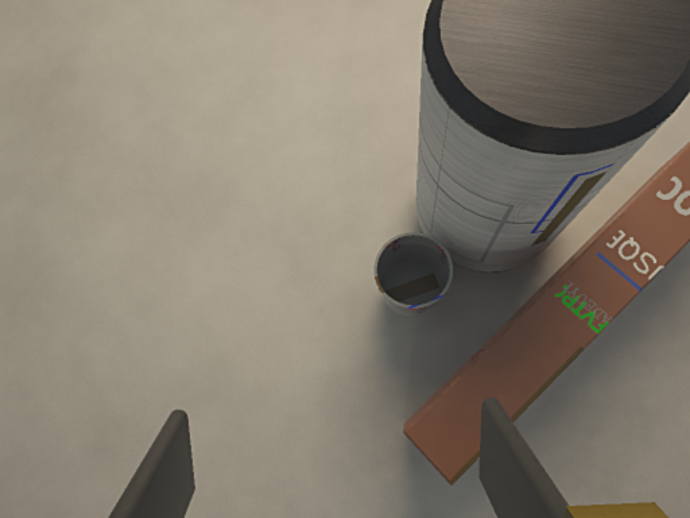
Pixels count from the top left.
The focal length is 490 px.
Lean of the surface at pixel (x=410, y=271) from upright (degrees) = 90 degrees
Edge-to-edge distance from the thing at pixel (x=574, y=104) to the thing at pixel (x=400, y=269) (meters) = 0.004m
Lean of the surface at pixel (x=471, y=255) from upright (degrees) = 0 degrees
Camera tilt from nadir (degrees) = 17 degrees
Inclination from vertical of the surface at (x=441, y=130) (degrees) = 0 degrees
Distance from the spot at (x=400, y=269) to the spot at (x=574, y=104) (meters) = 0.126m
